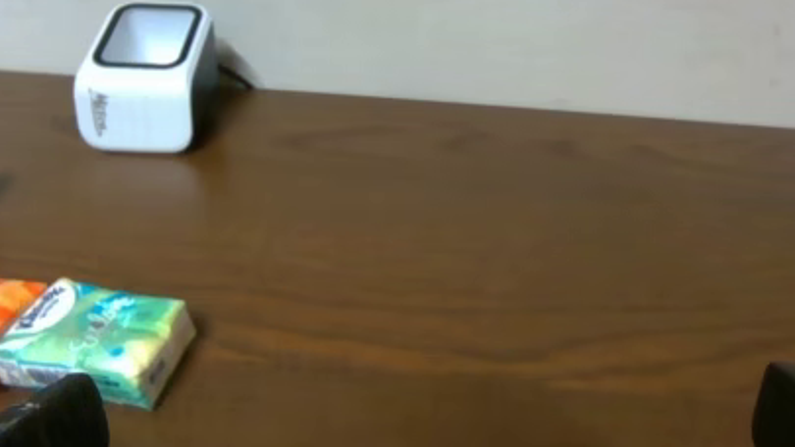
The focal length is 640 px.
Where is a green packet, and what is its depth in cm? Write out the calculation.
Position in the image: (106, 334)
Endpoints: (11, 327), (179, 356)
Size in pixels = √((179 - 11)² + (356 - 327)²) = 170 px
Real size ≈ 7.5 cm
Depth = focal length · real size / size in pixels = 640 · 7.5 / 170 = 28.2 cm
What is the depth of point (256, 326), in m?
0.34
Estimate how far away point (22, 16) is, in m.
0.58
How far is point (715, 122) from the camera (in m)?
0.59
